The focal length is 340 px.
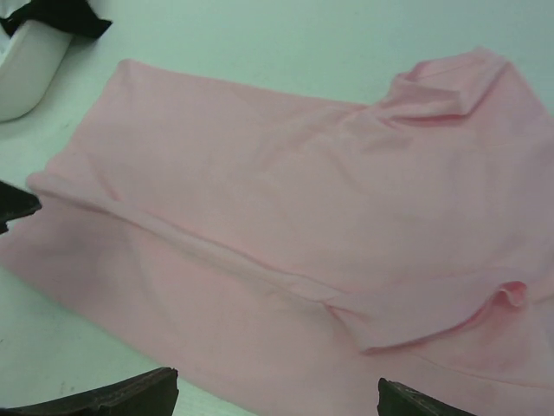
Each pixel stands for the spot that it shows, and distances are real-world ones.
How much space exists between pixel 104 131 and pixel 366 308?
12.70 inches

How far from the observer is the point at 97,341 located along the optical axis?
1.064 ft

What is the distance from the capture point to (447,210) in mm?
283

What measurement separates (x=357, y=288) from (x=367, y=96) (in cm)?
17.5

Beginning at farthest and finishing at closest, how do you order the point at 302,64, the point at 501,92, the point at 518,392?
the point at 302,64 > the point at 501,92 > the point at 518,392

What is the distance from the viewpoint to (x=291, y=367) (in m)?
0.284

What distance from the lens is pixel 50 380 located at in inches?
12.84

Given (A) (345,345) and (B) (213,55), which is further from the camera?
(B) (213,55)

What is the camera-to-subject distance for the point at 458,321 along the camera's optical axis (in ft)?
0.873

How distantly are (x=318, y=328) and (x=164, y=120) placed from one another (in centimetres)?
25.5

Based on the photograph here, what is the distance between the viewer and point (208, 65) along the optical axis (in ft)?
1.208

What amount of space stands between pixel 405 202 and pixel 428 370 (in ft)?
0.442

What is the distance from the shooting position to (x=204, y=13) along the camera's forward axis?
0.387m

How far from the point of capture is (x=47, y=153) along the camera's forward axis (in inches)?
15.25

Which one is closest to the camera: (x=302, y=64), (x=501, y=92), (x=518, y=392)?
(x=518, y=392)

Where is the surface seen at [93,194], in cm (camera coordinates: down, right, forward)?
(-1.3, -19.2, 35.6)

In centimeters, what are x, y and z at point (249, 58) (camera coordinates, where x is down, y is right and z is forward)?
(-15.7, -2.7, 35.9)

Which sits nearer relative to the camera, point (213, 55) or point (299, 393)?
point (299, 393)

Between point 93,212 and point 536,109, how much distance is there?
42.3cm

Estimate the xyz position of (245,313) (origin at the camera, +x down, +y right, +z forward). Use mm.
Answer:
(94, -26, 300)

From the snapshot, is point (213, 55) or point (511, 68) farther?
point (213, 55)

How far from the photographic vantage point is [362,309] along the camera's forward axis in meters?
0.282

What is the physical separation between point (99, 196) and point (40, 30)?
0.241m
